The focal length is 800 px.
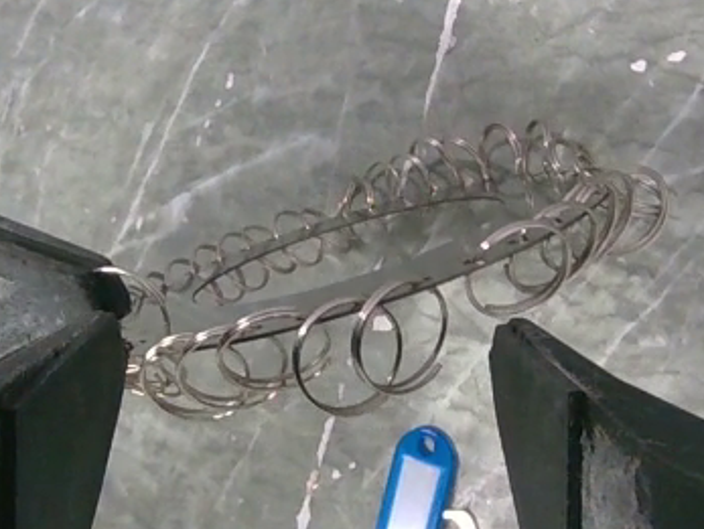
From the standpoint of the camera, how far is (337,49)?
0.30 m

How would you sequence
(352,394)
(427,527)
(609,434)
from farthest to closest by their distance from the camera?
(352,394)
(427,527)
(609,434)

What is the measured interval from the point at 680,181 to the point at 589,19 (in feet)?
0.19

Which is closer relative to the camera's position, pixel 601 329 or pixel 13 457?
pixel 13 457

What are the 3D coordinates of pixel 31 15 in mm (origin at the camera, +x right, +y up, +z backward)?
(-180, 140, -438)

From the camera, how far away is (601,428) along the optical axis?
0.09 metres

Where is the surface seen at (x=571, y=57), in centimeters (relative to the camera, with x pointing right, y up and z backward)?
(6.9, 6.5, -24.9)

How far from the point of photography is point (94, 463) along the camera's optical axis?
0.14 metres

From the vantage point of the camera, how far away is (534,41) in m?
0.26

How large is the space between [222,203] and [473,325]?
130mm

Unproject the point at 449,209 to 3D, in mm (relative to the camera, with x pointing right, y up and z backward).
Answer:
(33, 19, -275)

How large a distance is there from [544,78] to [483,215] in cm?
4.9

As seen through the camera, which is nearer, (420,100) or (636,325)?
(636,325)

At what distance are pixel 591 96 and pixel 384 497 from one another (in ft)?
0.50

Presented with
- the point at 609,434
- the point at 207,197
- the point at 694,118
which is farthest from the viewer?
the point at 207,197

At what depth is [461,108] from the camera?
272mm

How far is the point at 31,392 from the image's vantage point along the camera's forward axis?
0.348 ft

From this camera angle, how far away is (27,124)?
1.428 ft

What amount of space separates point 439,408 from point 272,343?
0.07 metres

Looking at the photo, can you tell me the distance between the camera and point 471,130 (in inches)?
10.64

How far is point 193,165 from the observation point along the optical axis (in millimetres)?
352

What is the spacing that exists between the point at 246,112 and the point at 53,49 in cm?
15.5

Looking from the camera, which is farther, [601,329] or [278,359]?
[278,359]
